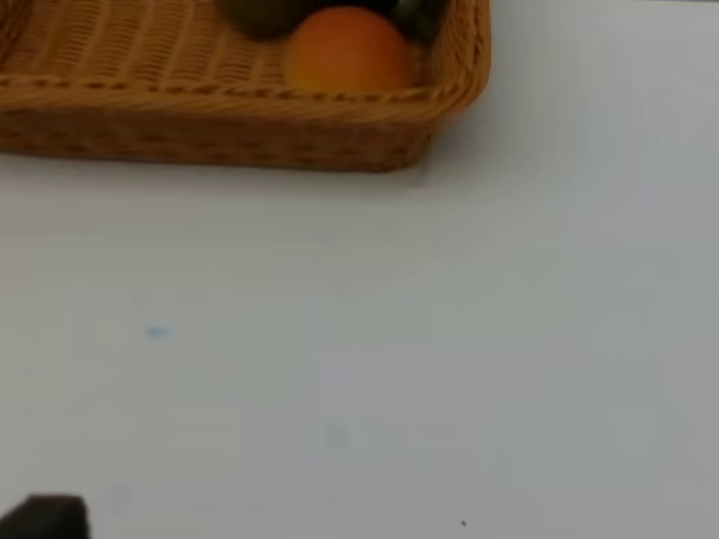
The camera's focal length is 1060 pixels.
Input: What's the distance to point <417, 276> from the camera position? Report lengths in metres.
Output: 0.553 metres.
Input: Does point <115, 343> lie beyond 0.33 metres of the camera? (yes/no)
Output: Yes.
Input: whether point <310, 23> is farther from the viewer than point <235, 113>
(yes/no)
Output: Yes.
Input: the depth at point <447, 421>? Report lengths in metres.
Output: 0.490 metres.
